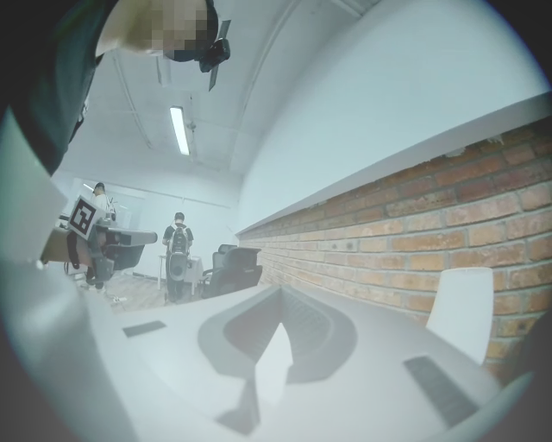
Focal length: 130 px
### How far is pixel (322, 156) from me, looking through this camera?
About 21.9 in

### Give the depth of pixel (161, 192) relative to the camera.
About 98.0 in

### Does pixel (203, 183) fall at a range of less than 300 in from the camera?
Yes

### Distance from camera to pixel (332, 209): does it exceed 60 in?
No

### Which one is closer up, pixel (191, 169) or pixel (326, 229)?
Pixel (326, 229)

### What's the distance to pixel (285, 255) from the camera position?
About 37.8 in

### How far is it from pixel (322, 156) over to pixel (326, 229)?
About 14.1 in

